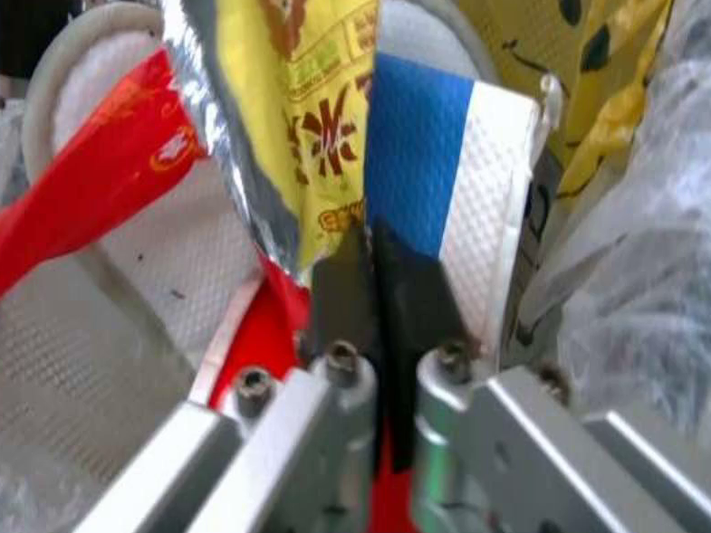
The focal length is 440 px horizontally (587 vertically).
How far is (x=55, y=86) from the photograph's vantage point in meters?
0.125

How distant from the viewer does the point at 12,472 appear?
12.3 centimetres

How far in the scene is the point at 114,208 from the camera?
0.123 metres

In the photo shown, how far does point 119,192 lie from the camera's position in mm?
121

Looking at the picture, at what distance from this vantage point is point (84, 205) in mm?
116

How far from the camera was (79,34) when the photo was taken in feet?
0.414
